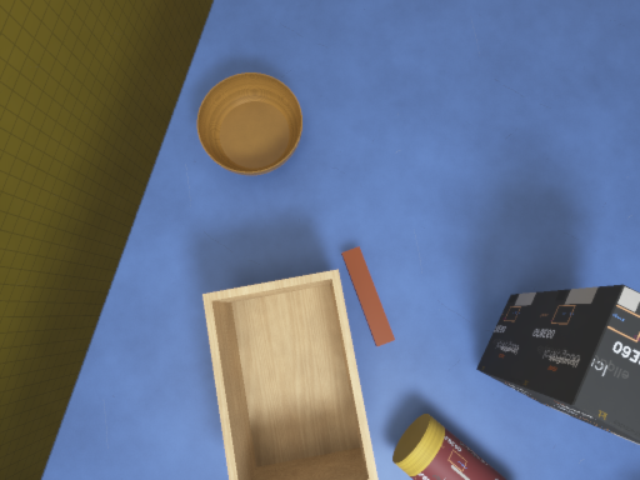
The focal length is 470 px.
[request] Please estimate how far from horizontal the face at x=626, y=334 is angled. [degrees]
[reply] about 0 degrees
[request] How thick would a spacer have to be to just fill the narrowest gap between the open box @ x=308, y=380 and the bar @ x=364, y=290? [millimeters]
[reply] about 13 mm
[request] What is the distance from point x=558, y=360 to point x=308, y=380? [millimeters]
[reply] about 198 mm
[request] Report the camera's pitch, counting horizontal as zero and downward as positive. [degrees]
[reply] about 81 degrees
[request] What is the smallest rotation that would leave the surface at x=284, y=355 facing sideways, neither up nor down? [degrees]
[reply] about 90 degrees
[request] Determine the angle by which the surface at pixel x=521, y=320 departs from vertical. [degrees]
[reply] about 0 degrees
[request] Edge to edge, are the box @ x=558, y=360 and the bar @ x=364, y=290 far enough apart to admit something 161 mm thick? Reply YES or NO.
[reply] NO
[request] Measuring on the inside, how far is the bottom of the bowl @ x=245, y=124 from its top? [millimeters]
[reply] about 29 mm
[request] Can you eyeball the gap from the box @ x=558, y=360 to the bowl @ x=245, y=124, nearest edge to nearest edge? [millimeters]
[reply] about 227 mm
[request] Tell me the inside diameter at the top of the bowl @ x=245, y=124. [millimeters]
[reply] about 89 mm
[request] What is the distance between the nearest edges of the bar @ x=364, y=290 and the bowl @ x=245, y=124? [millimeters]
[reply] about 93 mm
